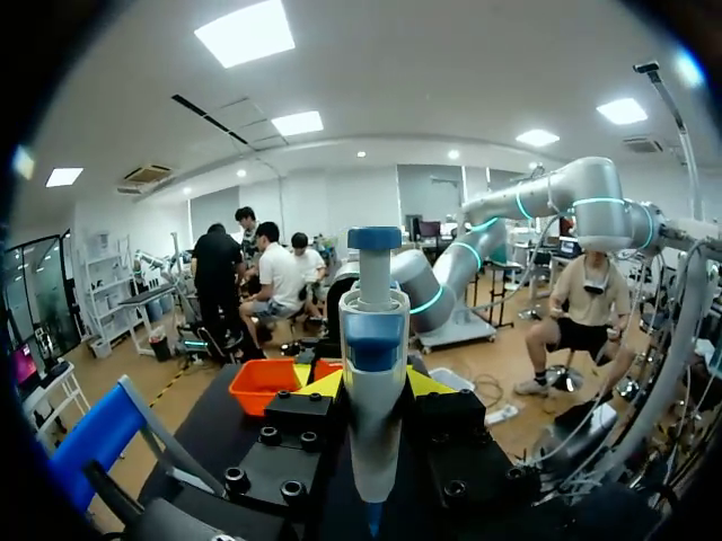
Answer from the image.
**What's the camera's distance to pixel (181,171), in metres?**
Roughly 2.87 m.

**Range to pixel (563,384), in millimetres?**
The depth is 1265 mm.

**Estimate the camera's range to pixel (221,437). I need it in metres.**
0.39 m, roughly.

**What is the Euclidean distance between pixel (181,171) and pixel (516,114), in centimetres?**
Straight line: 532 cm.

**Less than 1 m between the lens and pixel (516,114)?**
No

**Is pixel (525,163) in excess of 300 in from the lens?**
No

